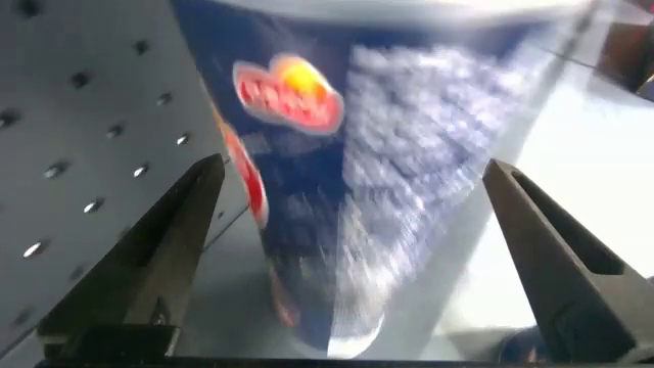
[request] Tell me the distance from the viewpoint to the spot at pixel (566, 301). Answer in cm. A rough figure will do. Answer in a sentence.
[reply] The distance between the lens and the spot at pixel (566, 301) is 8 cm.
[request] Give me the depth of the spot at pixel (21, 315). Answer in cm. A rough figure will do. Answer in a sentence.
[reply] From the lens, the spot at pixel (21, 315) is about 13 cm away.
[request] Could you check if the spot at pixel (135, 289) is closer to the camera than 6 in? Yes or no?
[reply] Yes
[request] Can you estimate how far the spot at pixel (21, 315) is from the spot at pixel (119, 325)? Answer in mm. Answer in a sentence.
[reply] Between the spot at pixel (119, 325) and the spot at pixel (21, 315), the distance is 110 mm.
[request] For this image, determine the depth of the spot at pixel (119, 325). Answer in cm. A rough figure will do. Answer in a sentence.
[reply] The spot at pixel (119, 325) sits 6 cm from the camera.
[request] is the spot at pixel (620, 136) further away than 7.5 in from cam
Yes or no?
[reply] Yes
